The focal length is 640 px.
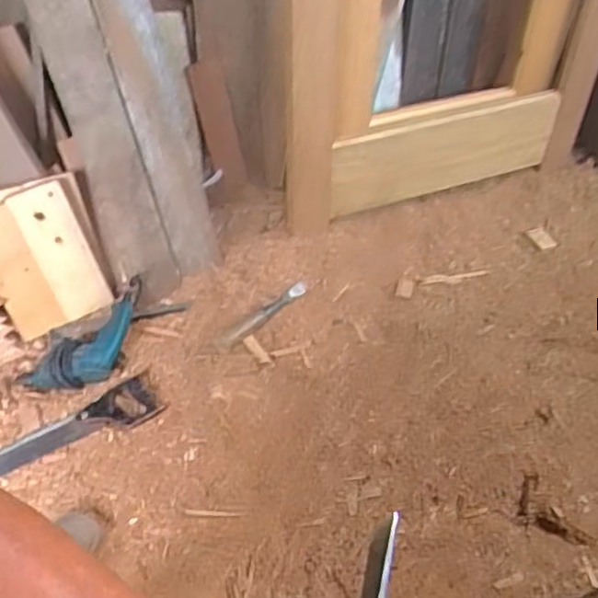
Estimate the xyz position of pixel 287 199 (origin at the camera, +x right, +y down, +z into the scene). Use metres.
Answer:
(-0.029, -0.249, 1.587)

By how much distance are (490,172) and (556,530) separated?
86.6 centimetres

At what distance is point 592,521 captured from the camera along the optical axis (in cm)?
114.9

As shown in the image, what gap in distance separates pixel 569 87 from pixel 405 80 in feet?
1.34

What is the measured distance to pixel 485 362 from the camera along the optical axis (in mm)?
1317

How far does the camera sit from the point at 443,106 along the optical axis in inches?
58.87

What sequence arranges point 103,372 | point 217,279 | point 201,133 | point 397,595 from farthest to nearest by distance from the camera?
1. point 201,133
2. point 217,279
3. point 103,372
4. point 397,595

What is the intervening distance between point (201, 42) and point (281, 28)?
8.08 inches

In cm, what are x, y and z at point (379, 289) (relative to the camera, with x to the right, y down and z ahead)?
(17.7, -2.1, 140.1)

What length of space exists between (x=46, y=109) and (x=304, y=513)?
0.99 m

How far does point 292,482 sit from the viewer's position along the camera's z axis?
1166mm

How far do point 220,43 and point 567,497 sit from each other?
4.155 feet

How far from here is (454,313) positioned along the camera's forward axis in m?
1.39

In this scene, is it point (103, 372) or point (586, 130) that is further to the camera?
point (586, 130)

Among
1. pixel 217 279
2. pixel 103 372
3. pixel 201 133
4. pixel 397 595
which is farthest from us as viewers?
pixel 201 133

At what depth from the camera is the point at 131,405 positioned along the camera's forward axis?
3.964 ft

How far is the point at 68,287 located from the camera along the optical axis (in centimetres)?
131.6

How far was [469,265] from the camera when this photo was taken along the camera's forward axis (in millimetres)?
1458

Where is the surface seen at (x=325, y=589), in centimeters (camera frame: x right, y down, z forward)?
(4.4, 48.9, 107.2)

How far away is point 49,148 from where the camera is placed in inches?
55.25

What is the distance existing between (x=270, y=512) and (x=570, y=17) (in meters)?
1.30

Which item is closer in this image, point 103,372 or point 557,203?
point 103,372
